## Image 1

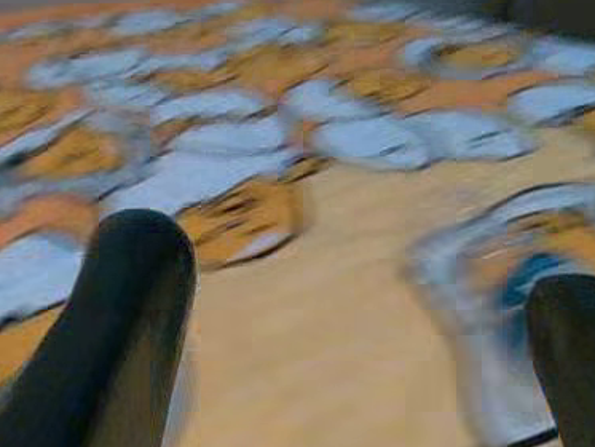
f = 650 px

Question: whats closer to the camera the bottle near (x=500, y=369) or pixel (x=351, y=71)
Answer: The bottle near (x=500, y=369)

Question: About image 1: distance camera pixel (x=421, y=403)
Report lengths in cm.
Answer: Approx. 32.0 cm

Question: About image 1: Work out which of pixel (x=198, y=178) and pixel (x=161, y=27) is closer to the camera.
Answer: Pixel (x=198, y=178)

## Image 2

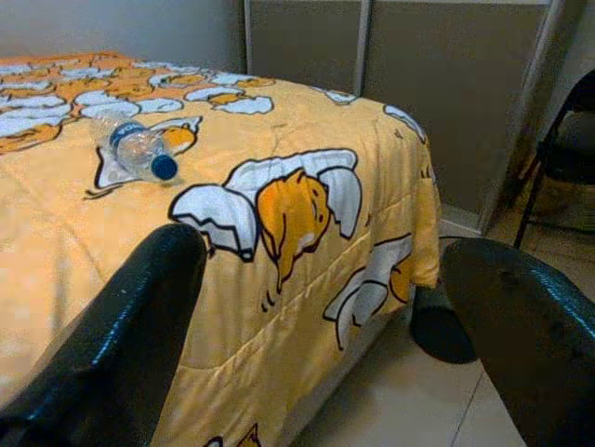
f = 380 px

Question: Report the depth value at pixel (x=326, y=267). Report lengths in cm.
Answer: Approx. 56.4 cm

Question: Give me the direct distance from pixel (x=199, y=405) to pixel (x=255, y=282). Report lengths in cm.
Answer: Approx. 14.2 cm

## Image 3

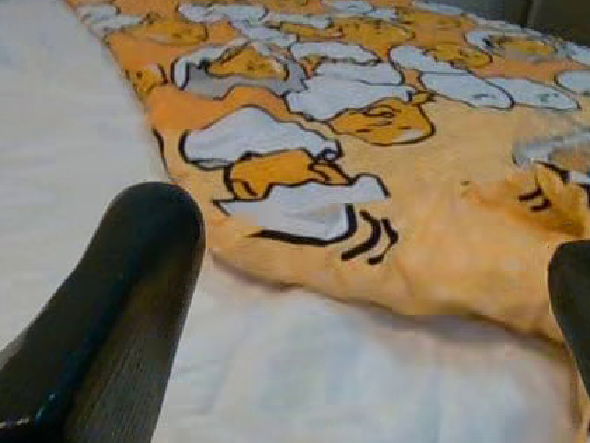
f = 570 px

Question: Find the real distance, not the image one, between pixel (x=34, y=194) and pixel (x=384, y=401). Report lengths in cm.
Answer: Approx. 31.4 cm

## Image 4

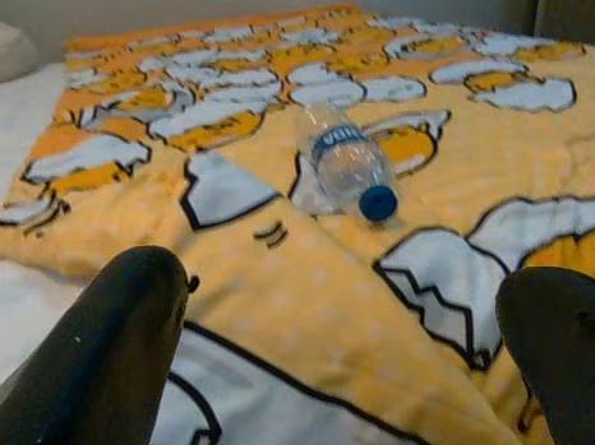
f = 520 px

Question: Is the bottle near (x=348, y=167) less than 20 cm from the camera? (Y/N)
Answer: N

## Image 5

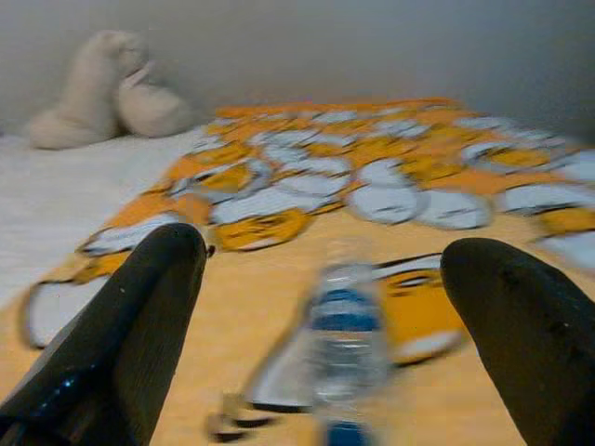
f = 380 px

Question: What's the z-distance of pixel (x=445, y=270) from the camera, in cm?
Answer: Approx. 10.4 cm

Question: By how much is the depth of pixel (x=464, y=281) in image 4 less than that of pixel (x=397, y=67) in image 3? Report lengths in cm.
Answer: 40.7 cm

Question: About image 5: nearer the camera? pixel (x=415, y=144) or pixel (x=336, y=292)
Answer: Pixel (x=336, y=292)

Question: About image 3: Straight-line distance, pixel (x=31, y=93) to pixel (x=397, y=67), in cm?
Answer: Approx. 46.0 cm

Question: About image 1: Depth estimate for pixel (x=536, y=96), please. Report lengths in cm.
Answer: Approx. 68.1 cm

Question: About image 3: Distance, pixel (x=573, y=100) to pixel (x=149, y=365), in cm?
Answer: Approx. 76.4 cm

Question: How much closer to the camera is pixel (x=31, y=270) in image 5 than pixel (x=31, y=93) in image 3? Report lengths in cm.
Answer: 16.1 cm

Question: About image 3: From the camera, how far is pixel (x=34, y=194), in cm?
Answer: Approx. 45.4 cm

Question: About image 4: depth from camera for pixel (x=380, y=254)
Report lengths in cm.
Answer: Approx. 39.0 cm

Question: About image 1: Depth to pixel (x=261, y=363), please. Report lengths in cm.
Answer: Approx. 35.1 cm

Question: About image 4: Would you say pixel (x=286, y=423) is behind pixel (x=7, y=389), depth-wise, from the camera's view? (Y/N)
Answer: Y

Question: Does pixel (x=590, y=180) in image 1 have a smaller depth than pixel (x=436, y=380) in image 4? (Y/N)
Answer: N

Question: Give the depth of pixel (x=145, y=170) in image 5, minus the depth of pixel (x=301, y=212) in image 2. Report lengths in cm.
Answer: 30.3 cm

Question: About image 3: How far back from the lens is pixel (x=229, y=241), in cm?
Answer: Approx. 38.1 cm

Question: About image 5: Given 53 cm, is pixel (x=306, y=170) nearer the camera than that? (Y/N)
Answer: N

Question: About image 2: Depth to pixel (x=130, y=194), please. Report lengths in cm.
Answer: Approx. 43.6 cm

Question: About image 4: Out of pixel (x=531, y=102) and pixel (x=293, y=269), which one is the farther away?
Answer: Pixel (x=531, y=102)

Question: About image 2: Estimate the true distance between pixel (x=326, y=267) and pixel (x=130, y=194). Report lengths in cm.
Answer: Approx. 28.5 cm

